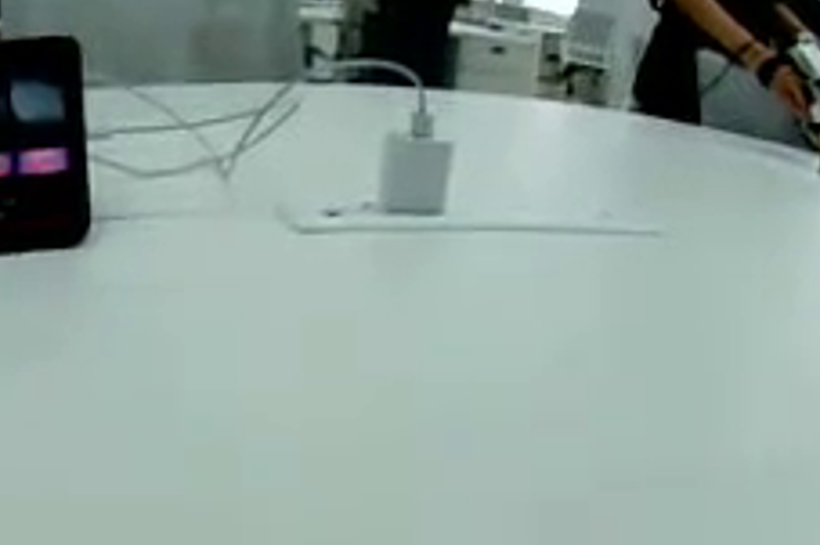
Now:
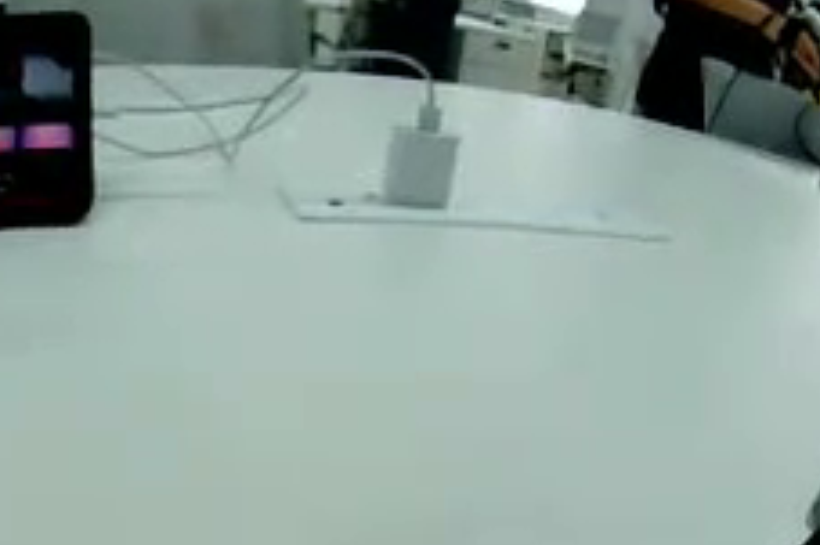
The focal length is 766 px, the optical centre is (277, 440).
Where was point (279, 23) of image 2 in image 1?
[273, 38]
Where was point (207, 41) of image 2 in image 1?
[201, 59]
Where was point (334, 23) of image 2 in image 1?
[329, 35]
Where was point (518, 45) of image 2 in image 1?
[514, 48]
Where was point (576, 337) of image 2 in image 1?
[578, 334]
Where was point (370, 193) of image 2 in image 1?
[367, 202]
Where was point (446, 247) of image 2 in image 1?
[446, 252]
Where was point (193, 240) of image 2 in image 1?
[192, 256]
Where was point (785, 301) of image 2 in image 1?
[789, 288]
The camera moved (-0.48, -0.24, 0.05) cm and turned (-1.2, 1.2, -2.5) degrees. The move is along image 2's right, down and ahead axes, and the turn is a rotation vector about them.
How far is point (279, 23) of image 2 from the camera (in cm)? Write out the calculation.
In image 1: (273, 38)
Lens distortion: too large to triangulate
Depth ≈ 100.5 cm
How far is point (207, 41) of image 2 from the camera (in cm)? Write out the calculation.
In image 1: (201, 59)
Lens distortion: too large to triangulate
Depth ≈ 98.7 cm
